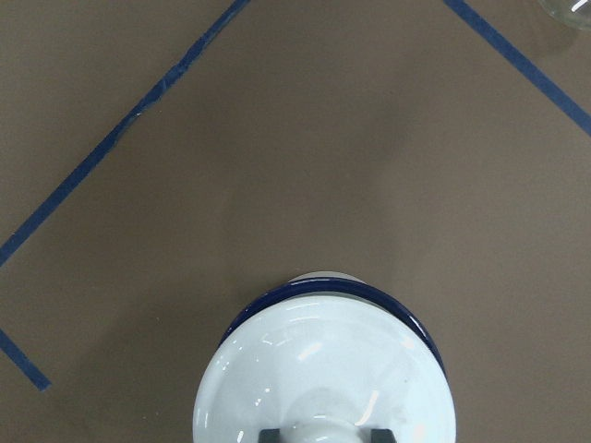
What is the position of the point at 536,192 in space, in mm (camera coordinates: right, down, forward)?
(161, -21, 286)

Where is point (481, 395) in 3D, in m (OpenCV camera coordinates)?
(0.124, 0.115, 0.286)

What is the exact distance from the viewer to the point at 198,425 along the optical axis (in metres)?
0.175

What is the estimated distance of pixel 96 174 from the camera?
0.307 metres

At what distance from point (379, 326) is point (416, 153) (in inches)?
6.26

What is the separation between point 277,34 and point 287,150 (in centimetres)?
8.2

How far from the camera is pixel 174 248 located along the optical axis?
11.88 inches

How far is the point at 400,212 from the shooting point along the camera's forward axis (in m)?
0.292

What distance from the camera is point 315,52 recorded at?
0.298m

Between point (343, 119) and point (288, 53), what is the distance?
0.060 m

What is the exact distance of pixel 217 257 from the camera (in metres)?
0.300

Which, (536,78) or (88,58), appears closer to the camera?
(536,78)

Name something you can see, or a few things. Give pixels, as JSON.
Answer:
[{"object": "white domed lid", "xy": [323, 369]}]

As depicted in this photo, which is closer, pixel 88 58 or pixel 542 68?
pixel 542 68

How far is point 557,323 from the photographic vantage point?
0.284 m

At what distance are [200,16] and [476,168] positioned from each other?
219mm

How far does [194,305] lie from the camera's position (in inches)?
11.81
